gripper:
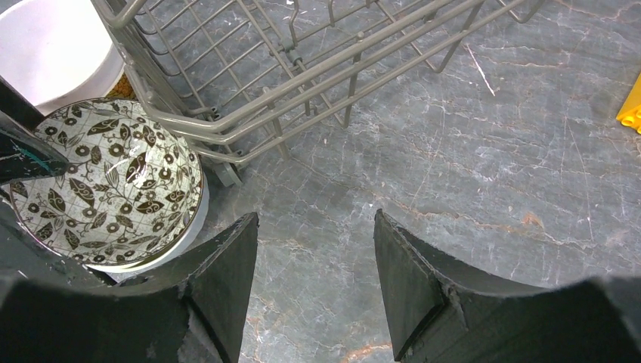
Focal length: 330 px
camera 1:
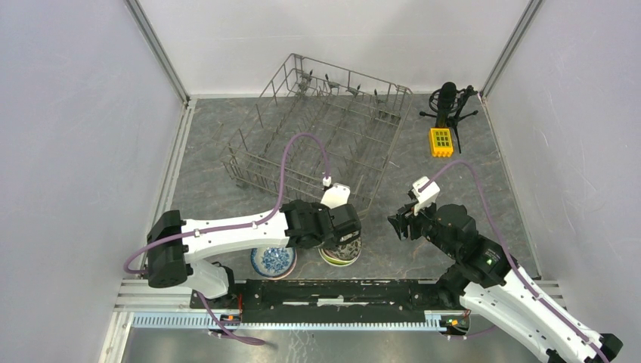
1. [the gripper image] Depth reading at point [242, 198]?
32.0 cm.
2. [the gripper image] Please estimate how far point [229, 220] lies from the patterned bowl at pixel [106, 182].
10.7 cm.
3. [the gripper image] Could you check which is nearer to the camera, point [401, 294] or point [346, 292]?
Point [401, 294].
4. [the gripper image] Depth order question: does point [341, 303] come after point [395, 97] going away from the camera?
No.
